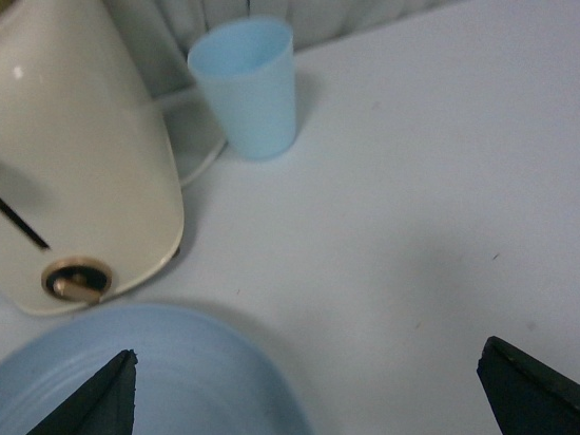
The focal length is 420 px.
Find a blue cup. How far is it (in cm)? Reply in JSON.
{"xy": [237, 60], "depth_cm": 30.7}
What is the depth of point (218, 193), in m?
0.320
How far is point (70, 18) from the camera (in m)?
0.192
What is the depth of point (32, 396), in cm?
24.3
